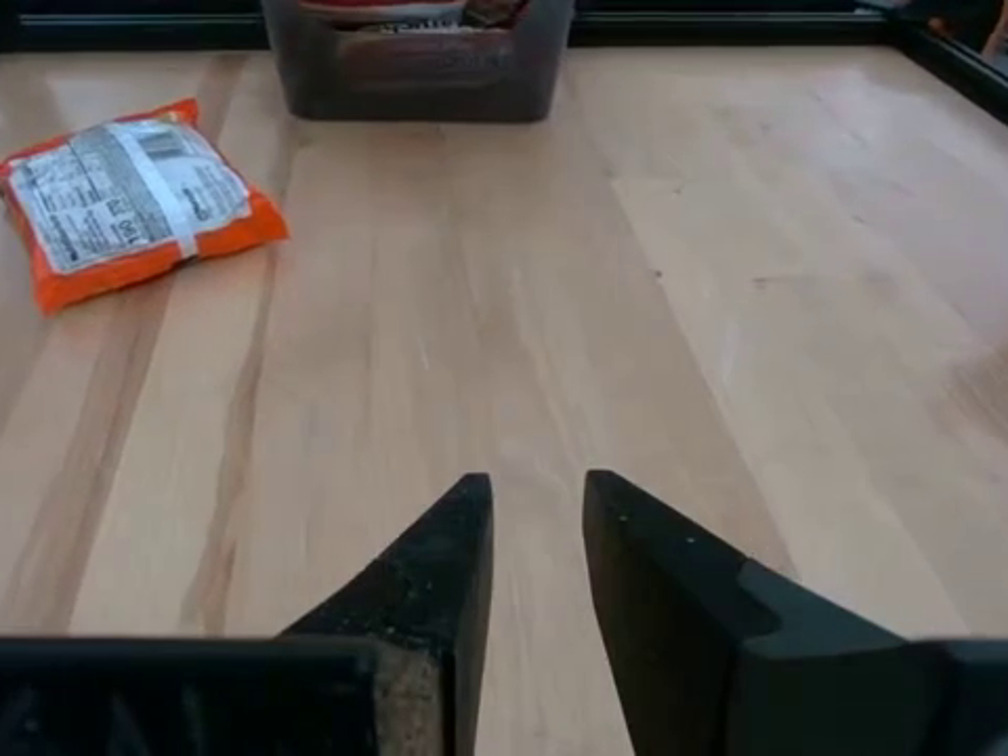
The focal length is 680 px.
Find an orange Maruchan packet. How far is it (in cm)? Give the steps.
Location: (127, 198)
Opposite edges: (21, 235), (233, 168)
Size in the image = √((233 - 21)² + (235 - 168)²) = 222 px
Physical size ≈ 9.9 cm
Distance from the camera = focal length × physical size / size in the image = 680 × 9.9 / 222 = 30.3 cm
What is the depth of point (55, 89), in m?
0.462
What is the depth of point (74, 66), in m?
0.491
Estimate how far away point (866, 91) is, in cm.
49.8
